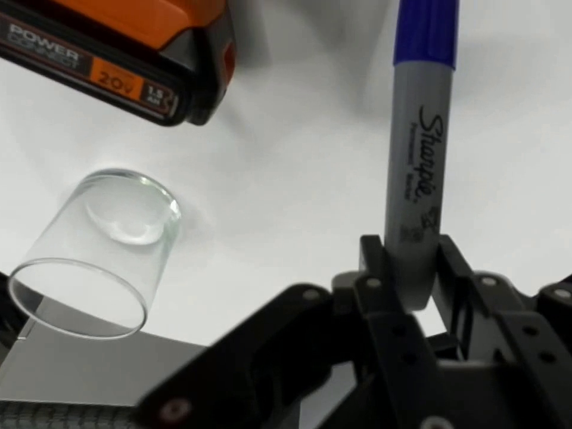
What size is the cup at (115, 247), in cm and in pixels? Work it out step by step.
True size: about 11.6 cm
Opposite edges: (55, 329), (162, 185)
Size in pixels = sqrt((162 - 55)^2 + (329 - 185)^2) = 179 px
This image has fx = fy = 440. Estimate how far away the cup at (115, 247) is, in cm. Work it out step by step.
Distance = focal length * true size / size in pixels = 440 * 11.6 / 179 = 28.5 cm
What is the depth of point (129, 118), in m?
0.282
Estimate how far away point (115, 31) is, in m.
0.173
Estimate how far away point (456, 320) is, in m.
0.138
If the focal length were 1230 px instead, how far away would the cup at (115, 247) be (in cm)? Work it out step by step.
Distance = focal length * true size / size in pixels = 1230 * 11.6 / 179 = 79.7 cm
